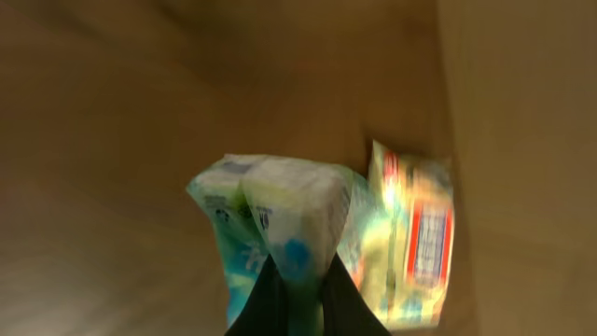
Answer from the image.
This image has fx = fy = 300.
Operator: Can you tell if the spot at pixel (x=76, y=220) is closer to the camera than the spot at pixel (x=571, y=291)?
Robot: yes
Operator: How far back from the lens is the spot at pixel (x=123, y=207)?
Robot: Approximately 25.1 centimeters.
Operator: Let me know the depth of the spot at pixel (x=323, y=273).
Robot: Around 7.7 centimeters.
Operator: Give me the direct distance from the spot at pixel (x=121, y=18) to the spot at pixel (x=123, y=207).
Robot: roughly 15.9 centimeters
